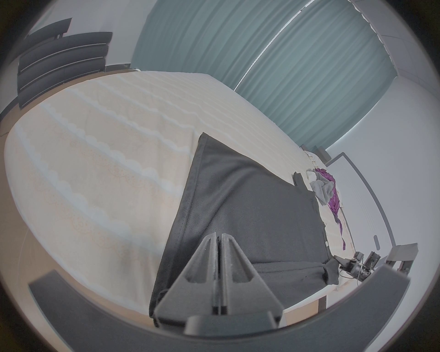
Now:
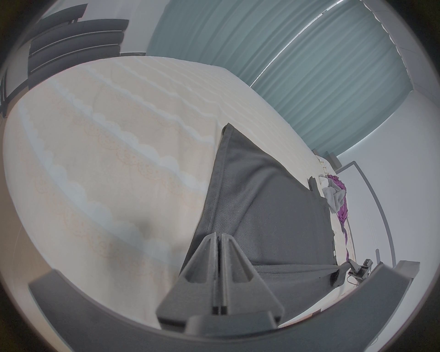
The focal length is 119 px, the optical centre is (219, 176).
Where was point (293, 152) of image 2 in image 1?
[276, 151]
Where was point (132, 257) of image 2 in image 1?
[124, 246]
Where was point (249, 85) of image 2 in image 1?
[233, 88]
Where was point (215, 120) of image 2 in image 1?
[192, 130]
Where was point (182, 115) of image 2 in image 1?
[161, 130]
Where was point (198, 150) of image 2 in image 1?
[175, 160]
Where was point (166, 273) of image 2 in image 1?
[150, 258]
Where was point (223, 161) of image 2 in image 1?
[198, 167]
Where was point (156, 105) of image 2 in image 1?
[138, 123]
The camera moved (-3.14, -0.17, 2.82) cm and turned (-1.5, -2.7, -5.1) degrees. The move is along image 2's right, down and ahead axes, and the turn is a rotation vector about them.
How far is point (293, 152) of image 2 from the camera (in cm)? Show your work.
Same point in image 1: (276, 151)
Lens distortion: too large to triangulate
Depth by eye ≈ 48.8 cm
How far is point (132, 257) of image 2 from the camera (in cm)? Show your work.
Same point in image 1: (124, 246)
Lens distortion: too large to triangulate
Depth by eye ≈ 6.7 cm
